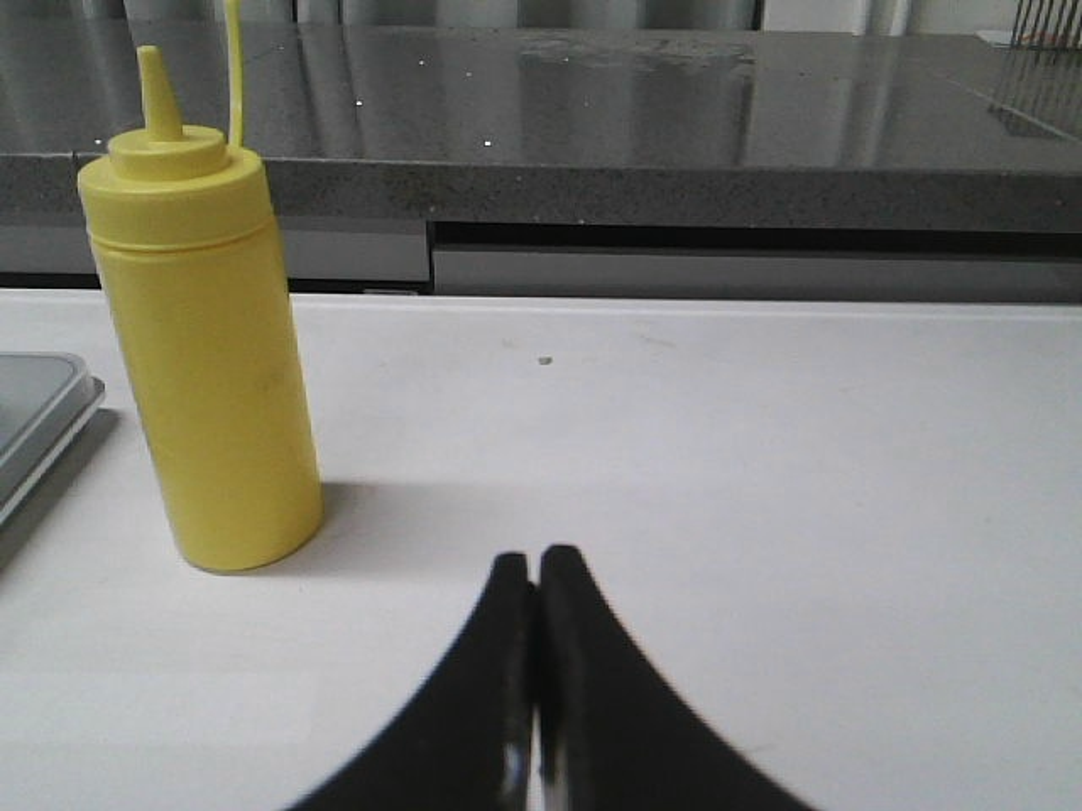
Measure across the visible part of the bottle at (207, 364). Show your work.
Physical span ≈ 19.9 cm
Edge pixels: (147, 47), (247, 568)
Span in pixels = sqrt((247 - 147)^2 + (568 - 47)^2) = 531 px
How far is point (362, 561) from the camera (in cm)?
35.4
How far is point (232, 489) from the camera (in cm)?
32.7
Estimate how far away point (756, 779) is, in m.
0.065
